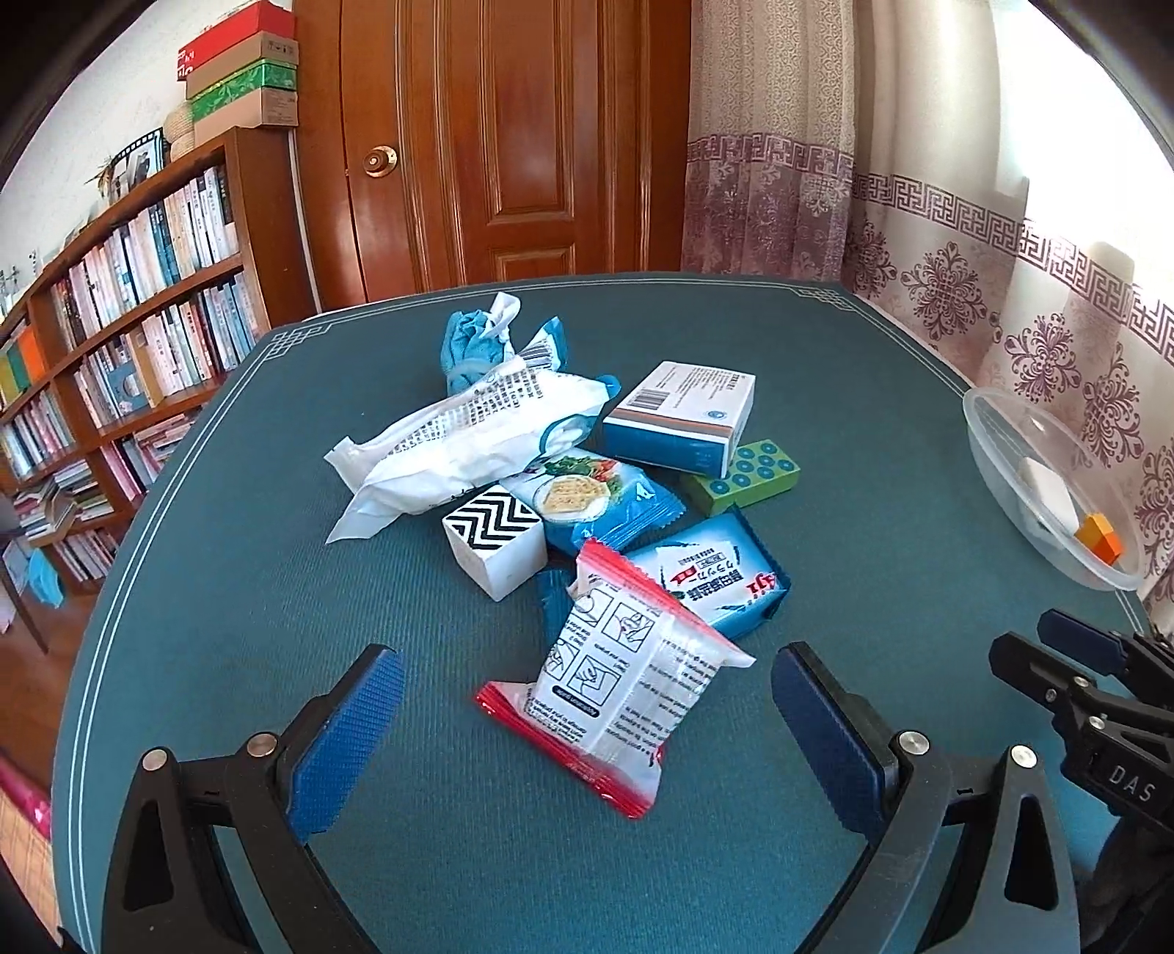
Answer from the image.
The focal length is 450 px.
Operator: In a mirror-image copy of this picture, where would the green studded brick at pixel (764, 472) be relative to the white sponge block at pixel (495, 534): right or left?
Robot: left
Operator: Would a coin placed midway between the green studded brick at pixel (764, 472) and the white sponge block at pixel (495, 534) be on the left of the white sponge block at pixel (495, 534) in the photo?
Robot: no
